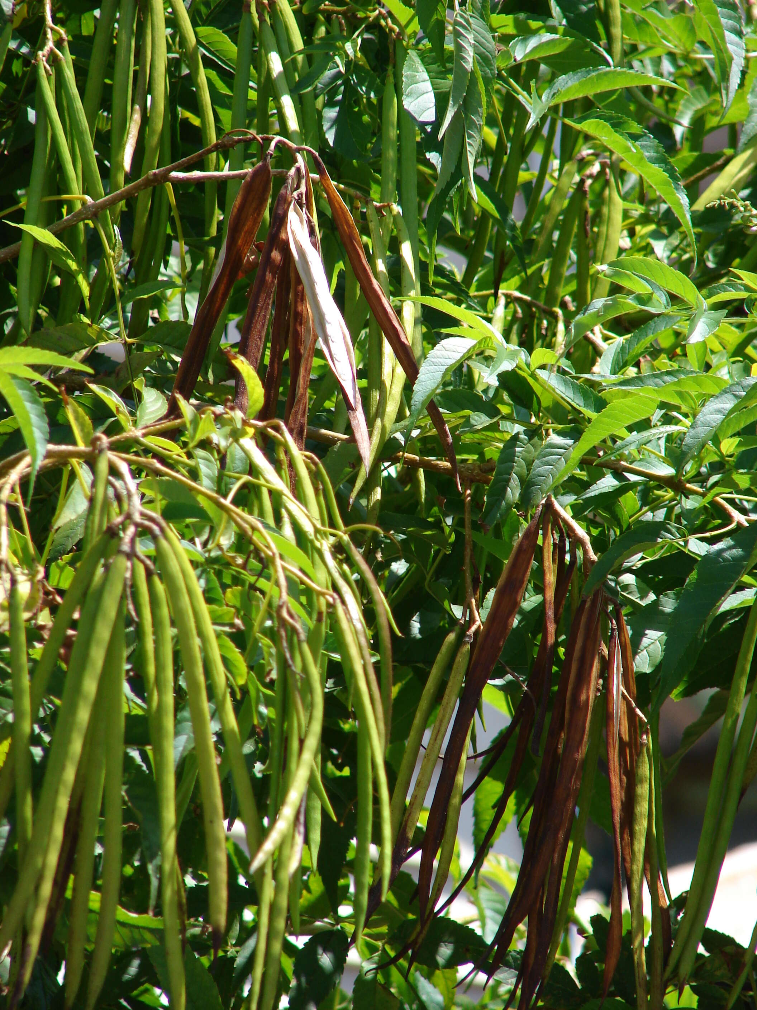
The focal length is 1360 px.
(1) Compare the long slender pod at pixel (201, 736) with the green leaf at pixel (593, 85): which one is closer to the camera?
[A] the long slender pod
[B] the green leaf
Solution: A
(2) Is the brown seed pod at pixel (475, 689) in excess of 83 cm from the lens?
[A] No
[B] Yes
Solution: A
(3) Nearer to camera: the point at (253, 198), or the point at (124, 537)?
[A] the point at (253, 198)
[B] the point at (124, 537)
Solution: B
(4) Can you see whether the point at (738, 717) or the point at (409, 615) is farther from the camera?
[A] the point at (409, 615)
[B] the point at (738, 717)
Solution: A
(5) I'm wondering how far the green leaf at pixel (593, 85) is from the long slender pod at pixel (201, 736).
[A] 44.2 cm
[B] 11.3 cm
[C] 22.4 cm
[D] 87.1 cm
Solution: A
(6) Distance from the point at (409, 615) to the brown seed pod at pixel (475, 689)?
[A] 9.8 cm
[B] 18.6 cm
Solution: B
(7) Straight-line distance, the point at (253, 198) to the point at (124, 537)?
[A] 22.0 cm
[B] 10.4 cm
Solution: A
